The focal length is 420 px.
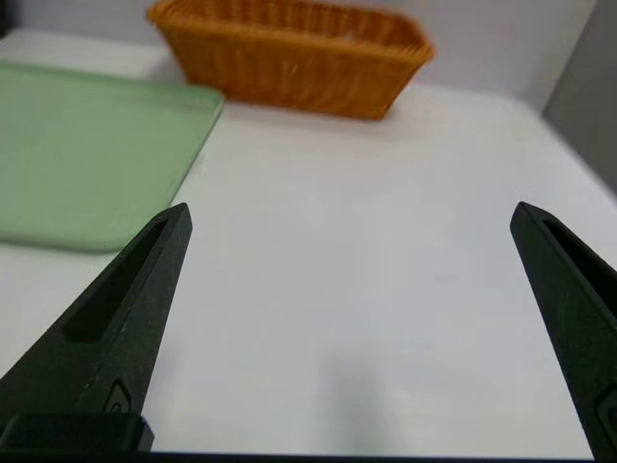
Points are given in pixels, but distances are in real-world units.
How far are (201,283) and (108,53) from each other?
1.396 ft

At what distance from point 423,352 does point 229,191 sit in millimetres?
187

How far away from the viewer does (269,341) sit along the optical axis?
227 millimetres

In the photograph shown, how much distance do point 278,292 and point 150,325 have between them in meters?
0.17

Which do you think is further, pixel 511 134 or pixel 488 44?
pixel 488 44

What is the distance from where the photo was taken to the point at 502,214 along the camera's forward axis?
1.155 ft

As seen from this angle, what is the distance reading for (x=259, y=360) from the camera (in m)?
0.22

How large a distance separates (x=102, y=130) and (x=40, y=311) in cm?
20.3

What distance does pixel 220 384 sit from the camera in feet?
0.68

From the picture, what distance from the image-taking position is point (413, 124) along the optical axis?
47.4 centimetres

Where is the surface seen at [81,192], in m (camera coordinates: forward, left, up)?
(0.302, 0.164, 0.028)

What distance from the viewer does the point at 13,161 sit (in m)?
0.32

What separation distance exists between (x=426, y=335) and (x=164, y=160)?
24.7cm

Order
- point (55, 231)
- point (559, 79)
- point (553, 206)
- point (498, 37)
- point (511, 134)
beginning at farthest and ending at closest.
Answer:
point (559, 79) > point (498, 37) > point (511, 134) > point (553, 206) > point (55, 231)

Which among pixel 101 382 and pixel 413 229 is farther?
pixel 413 229

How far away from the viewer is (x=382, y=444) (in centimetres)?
19.2

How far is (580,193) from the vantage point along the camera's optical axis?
0.40 m

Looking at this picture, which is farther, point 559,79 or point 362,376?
point 559,79

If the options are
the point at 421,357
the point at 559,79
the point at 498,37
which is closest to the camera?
the point at 421,357

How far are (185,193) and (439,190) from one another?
21.6cm

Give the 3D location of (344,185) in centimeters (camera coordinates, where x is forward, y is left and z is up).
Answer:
(35.6, -3.0, 3.9)

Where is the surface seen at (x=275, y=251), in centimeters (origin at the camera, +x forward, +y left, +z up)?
(28.3, 2.2, -1.4)

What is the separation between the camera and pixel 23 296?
231mm
